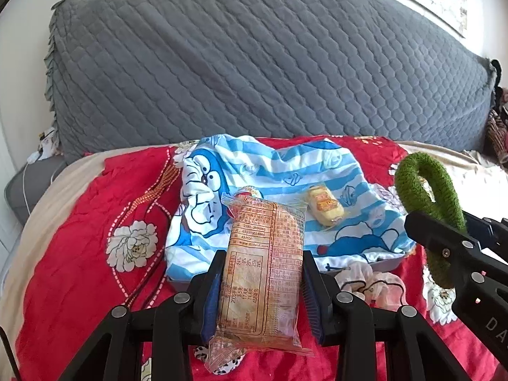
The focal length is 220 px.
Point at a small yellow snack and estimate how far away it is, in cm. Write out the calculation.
Position in the image: (325, 204)
Edge pixels: (312, 215), (334, 196)
Size in pixels = √((334 − 312)² + (215 − 196)²) = 29 px
Actual size ≈ 4.6 cm
Distance from the camera = focal length × actual size / size in pixels = 220 × 4.6 / 29 = 34.9 cm
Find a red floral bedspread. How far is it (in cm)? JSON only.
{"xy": [93, 233], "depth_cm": 26.6}
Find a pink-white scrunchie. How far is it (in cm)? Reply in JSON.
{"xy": [371, 279], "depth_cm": 20.1}
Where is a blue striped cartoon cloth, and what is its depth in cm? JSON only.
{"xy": [279, 183], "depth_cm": 39.1}
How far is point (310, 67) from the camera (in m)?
0.53
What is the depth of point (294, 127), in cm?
61.3
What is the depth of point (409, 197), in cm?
11.7
